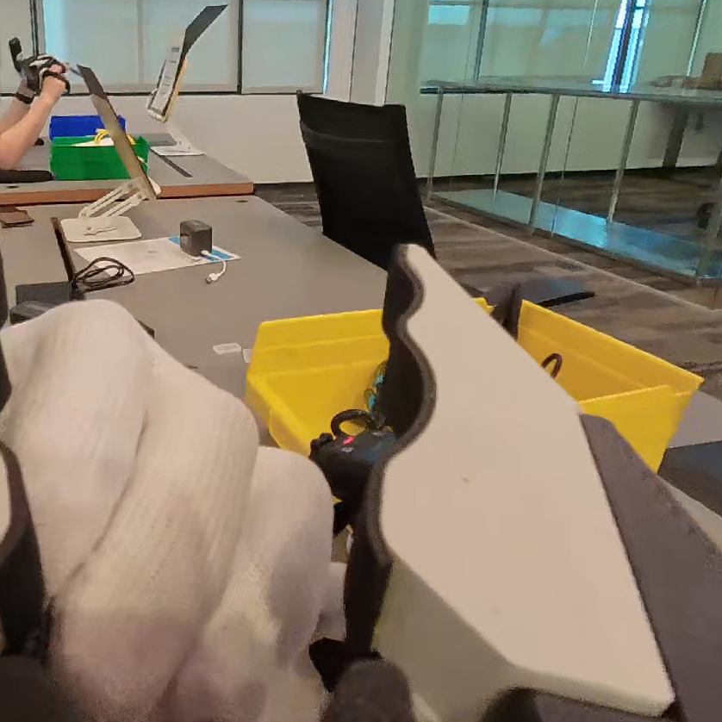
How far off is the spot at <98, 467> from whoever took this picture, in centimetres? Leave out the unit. 11.9
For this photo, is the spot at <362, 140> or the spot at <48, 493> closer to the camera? spot at <48, 493>
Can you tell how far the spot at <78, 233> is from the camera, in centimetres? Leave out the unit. 147.3
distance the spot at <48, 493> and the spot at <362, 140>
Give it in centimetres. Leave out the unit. 137.9
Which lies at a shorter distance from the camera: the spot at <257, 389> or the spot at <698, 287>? spot at <257, 389>
